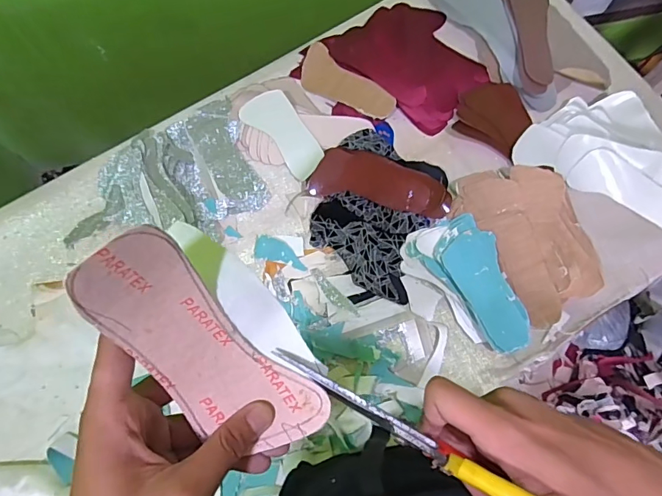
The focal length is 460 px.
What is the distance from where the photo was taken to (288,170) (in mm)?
690

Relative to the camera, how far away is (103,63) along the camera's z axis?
3.629 ft

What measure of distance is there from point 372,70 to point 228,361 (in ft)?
1.866

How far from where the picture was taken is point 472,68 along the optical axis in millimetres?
729

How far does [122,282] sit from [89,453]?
8.5 cm

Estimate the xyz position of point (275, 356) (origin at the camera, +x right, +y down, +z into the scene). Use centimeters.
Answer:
(-3.2, 6.2, 26.1)

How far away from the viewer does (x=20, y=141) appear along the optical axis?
1.324 meters

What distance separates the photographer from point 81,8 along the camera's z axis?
967 millimetres

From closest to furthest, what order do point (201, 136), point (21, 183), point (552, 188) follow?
point (552, 188) < point (201, 136) < point (21, 183)

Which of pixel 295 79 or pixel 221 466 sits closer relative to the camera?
pixel 221 466

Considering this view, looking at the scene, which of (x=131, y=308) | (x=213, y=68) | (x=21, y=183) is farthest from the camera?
(x=21, y=183)

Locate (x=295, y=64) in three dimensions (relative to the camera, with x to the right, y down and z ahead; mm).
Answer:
(-58, -297, 746)

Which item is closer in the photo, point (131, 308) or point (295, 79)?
point (131, 308)

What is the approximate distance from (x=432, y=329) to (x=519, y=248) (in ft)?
0.559

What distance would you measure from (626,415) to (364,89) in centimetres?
119.5

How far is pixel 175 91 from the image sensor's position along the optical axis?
1.246 meters

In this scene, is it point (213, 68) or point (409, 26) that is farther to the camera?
point (213, 68)

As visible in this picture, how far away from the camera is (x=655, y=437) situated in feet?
4.220

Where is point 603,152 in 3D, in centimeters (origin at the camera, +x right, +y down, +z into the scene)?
(39.2, -13.8, 66.4)

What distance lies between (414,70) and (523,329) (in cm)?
41.2

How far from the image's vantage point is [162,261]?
0.216m

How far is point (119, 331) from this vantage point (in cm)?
22.1

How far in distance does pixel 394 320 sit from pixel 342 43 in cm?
43.6
